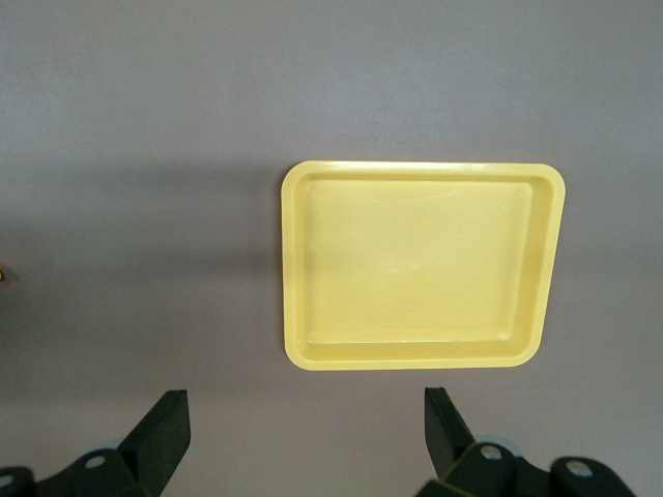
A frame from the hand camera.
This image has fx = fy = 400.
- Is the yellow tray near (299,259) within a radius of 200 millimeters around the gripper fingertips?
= No.
